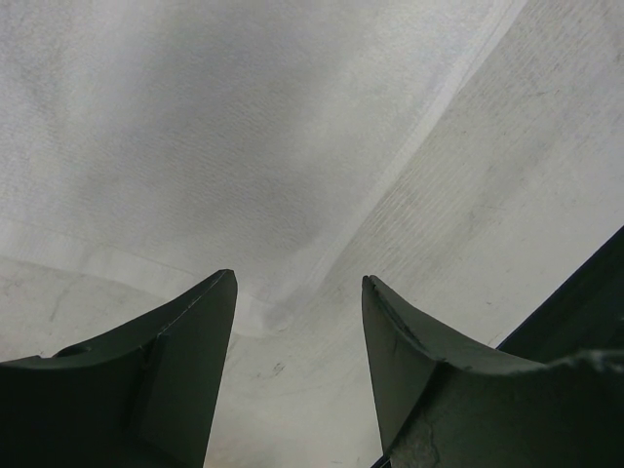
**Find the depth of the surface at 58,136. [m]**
Approximately 0.145 m

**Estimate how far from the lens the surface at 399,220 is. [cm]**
Approximately 20.3 cm

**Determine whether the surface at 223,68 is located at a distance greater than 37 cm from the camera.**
No

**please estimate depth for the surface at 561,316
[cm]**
Approximately 27.7 cm

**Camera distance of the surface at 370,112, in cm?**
Approximately 17.2 cm

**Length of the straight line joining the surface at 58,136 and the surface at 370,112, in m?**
Approximately 0.127 m

